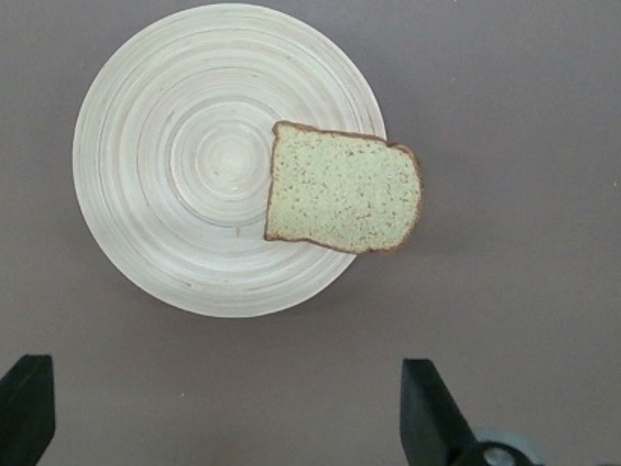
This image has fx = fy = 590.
Pushed sideways the short way to the frame's border, which border does the plate at <182, 107> hit, right or left? -> left
Sliding the camera sideways to get the plate at <182, 107> out of the shot quickest, which way should it move, right or left? -> right
